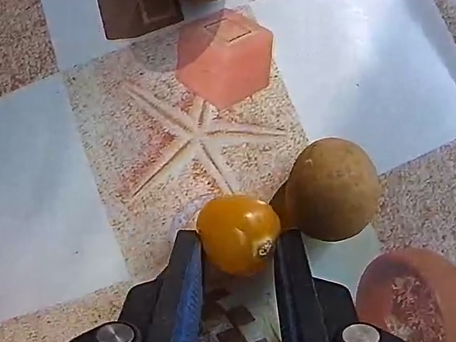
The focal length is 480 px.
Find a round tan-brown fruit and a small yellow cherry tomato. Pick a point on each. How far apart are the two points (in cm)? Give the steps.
Round tan-brown fruit: pixel (331, 188), depth ≈ 11.8 cm
Small yellow cherry tomato: pixel (238, 232), depth ≈ 11.2 cm
Offset across the image ≈ 2.5 cm
Depth offset = 11.8 − 11.2 = 0.6 cm
Distance = √(offset across the image² + depth offset²) = √(2.5² + 0.6²) = 2.6 cm
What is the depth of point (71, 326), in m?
0.124
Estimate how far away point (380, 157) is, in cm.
14.2
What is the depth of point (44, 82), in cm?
13.9
